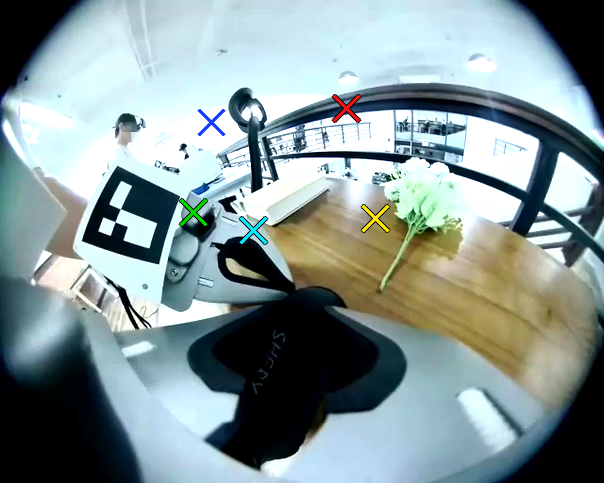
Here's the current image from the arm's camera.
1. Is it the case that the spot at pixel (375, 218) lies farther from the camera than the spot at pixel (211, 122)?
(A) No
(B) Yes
A
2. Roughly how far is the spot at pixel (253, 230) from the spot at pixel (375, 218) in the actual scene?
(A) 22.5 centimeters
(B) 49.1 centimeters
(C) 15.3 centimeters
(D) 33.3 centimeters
A
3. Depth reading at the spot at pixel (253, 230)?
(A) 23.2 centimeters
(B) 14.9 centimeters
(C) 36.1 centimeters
B
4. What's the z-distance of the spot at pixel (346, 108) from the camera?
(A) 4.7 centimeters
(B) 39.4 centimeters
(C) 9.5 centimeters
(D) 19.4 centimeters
B
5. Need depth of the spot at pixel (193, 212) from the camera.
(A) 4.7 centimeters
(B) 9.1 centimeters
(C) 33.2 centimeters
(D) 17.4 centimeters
B
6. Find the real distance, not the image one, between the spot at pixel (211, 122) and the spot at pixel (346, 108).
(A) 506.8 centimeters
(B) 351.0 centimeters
A
